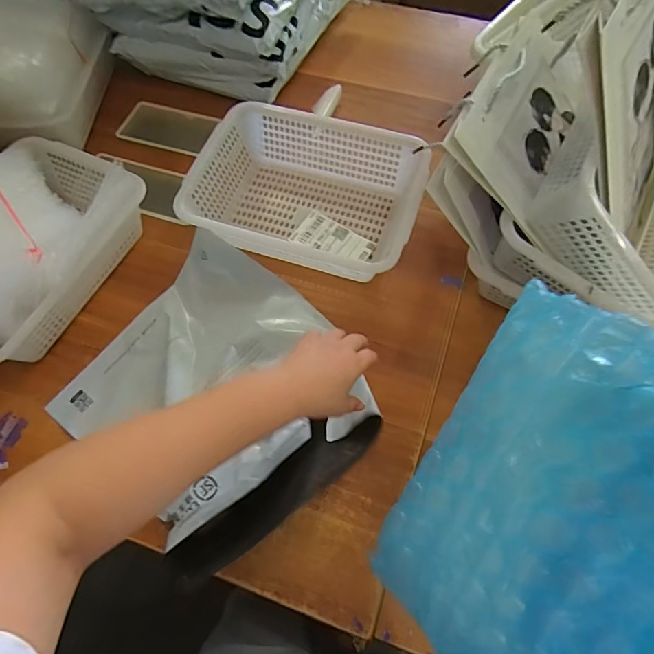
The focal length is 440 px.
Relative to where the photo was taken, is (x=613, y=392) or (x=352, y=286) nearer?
(x=613, y=392)

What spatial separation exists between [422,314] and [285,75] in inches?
20.72

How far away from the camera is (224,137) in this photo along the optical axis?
0.726m

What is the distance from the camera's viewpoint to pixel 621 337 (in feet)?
1.101

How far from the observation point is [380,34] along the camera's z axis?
98.9 cm

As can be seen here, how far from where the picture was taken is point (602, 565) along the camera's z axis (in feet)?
0.975

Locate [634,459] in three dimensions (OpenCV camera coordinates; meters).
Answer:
(0.207, 0.089, 0.298)

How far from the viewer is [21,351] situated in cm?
59.9

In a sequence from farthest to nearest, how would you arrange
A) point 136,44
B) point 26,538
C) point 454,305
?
point 136,44 > point 454,305 > point 26,538

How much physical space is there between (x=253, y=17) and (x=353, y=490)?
0.783 m

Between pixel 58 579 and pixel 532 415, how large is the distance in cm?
34.7

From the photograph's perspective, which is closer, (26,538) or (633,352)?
(26,538)

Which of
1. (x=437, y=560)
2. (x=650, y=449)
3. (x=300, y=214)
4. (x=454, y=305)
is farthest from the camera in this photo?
(x=300, y=214)

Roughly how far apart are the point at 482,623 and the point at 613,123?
0.460 m

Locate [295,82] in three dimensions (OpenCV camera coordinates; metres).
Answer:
(-0.067, -0.510, 0.927)

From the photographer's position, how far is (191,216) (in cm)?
66.6

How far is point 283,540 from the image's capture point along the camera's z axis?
1.825ft

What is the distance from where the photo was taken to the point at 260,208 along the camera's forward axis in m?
0.804

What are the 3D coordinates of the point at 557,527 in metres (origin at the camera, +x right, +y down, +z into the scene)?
(0.168, 0.146, 0.323)

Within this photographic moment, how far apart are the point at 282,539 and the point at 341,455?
0.455 feet

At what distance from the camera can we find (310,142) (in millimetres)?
792

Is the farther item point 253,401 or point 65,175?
point 65,175

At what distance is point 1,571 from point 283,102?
930mm
